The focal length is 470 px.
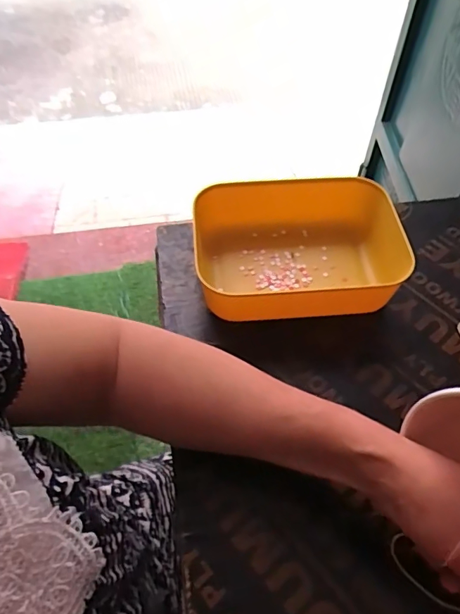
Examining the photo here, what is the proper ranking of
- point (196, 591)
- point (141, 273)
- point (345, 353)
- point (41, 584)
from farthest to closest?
point (141, 273), point (345, 353), point (196, 591), point (41, 584)

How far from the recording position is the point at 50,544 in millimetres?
239

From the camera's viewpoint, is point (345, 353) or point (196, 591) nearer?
point (196, 591)

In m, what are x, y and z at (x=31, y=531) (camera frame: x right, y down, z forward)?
(-0.098, 0.111, 0.231)

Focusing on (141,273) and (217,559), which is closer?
(217,559)

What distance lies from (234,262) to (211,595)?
0.290 m

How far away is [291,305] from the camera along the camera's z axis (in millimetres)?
404

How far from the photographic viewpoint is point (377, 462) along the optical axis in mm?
279

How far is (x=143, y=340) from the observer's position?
33.5 cm

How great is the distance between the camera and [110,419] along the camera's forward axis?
1.141 feet

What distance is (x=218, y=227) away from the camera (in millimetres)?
489

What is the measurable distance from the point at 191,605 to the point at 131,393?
0.473ft

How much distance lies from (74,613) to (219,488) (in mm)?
128

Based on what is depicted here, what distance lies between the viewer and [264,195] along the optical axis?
475mm

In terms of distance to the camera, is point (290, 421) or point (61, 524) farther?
point (290, 421)

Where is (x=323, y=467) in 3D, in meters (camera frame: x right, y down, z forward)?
(0.060, 0.102, 0.297)

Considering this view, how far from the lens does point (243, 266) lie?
470 millimetres

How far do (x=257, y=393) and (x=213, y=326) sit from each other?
0.431 ft

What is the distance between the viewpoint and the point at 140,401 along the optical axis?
13.24 inches

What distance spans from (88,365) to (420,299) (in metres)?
0.316

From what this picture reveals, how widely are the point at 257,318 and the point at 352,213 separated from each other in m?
0.159

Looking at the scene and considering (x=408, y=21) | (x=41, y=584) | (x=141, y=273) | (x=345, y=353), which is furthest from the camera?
(x=141, y=273)

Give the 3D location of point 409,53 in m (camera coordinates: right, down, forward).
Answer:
(0.443, -0.628, 1.154)
